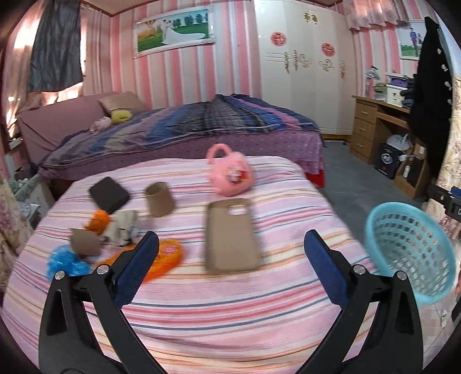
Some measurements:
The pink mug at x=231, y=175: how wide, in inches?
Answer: ~3.0 in
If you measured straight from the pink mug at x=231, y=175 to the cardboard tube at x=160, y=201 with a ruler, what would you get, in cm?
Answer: ~13.3 cm
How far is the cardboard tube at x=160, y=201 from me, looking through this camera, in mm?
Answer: ~292 mm
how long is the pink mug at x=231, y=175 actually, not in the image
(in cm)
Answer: ~10.8 cm
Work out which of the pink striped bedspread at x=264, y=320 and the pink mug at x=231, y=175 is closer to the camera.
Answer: The pink striped bedspread
